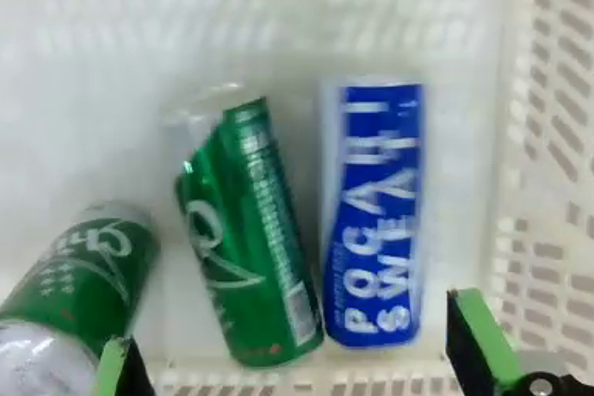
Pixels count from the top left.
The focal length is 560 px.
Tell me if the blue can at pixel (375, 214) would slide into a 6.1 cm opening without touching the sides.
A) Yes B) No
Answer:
A
